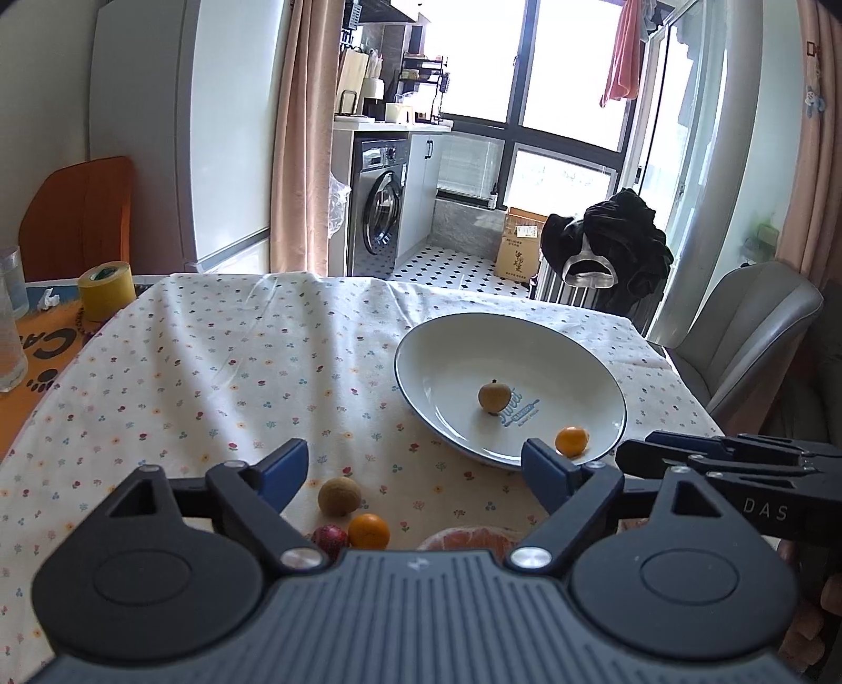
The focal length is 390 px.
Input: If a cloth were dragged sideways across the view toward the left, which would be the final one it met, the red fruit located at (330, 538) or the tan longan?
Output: the red fruit
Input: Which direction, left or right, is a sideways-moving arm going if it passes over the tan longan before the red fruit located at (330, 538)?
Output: left
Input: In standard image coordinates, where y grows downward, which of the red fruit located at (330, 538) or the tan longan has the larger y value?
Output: the red fruit
